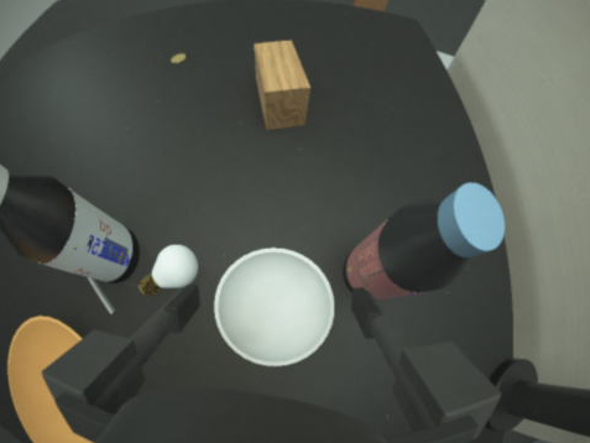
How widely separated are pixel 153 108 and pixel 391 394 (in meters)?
0.414

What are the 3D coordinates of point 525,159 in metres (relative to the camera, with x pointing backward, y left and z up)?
(-0.327, -0.403, 0.107)

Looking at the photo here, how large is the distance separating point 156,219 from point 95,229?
0.082 m

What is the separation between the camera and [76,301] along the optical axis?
7.90 inches

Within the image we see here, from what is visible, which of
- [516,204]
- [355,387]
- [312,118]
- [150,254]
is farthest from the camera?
[516,204]

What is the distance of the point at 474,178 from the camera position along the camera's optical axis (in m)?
0.275

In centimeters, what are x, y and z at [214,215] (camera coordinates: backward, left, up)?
(-24.1, 7.6, 0.5)

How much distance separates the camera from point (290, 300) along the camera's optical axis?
21.6 cm

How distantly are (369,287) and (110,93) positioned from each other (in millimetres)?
420

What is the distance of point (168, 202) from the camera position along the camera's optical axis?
243 millimetres

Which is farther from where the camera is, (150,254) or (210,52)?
(210,52)

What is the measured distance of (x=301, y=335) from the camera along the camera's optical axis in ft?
0.666

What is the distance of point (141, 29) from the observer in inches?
13.93

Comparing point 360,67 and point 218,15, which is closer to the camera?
point 360,67

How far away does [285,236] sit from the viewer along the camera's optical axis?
0.238 metres

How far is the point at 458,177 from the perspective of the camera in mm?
273

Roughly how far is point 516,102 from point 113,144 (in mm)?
647
